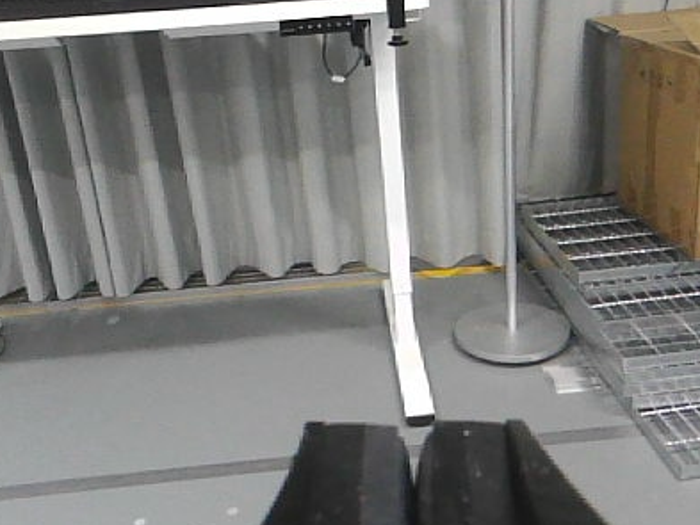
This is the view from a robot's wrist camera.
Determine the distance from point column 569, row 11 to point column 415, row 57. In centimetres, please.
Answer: 45.4 centimetres
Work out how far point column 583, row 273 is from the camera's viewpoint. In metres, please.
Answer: 1.919 metres
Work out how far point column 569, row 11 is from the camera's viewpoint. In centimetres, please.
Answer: 233.1 centimetres
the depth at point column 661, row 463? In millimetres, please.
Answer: 1588 millimetres
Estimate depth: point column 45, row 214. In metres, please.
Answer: 2.327 metres
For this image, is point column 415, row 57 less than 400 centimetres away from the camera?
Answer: Yes
